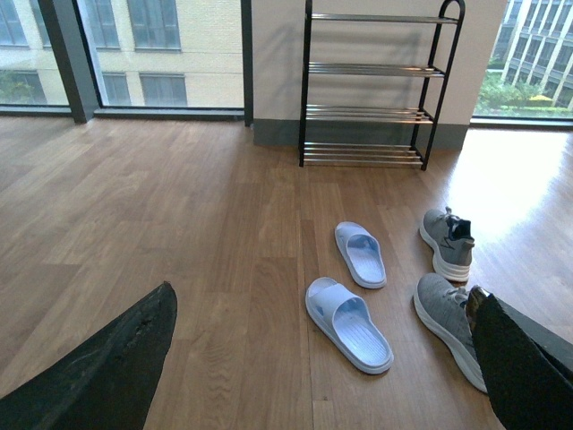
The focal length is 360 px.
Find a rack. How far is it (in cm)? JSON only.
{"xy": [313, 152], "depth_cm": 150.8}
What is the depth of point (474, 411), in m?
0.600
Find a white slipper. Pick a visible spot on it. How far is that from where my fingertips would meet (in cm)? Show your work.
Where the fingertips would meet: pixel (317, 295), depth ≈ 10.2 cm
White slipper: pixel (338, 313), depth ≈ 73.9 cm
Ahead = object depth - fingertip depth = 73.9 - 10.2 = 63.7 cm
Right of the fingertips ≈ 10.0 cm
Down from the fingertips ≈ 17.1 cm
Distance = sqrt(ahead^2 + right^2 + down^2) = sqrt(63.7^2 + 10.0^2 + 17.1^2) = 66.7 cm
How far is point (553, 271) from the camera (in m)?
0.898
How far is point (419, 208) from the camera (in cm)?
114.6
